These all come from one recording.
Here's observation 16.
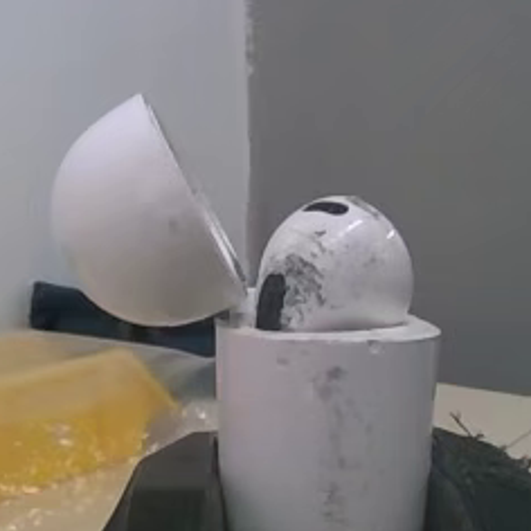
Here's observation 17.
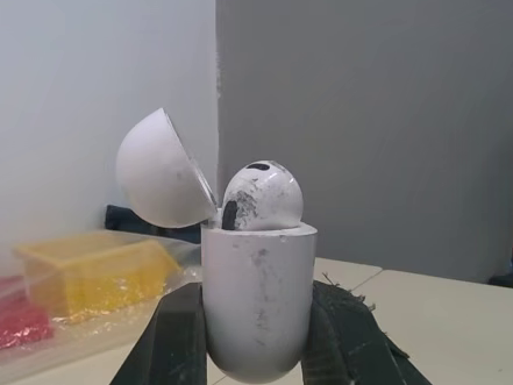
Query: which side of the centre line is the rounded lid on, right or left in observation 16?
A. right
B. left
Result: B
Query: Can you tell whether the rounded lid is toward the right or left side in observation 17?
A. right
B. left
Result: B
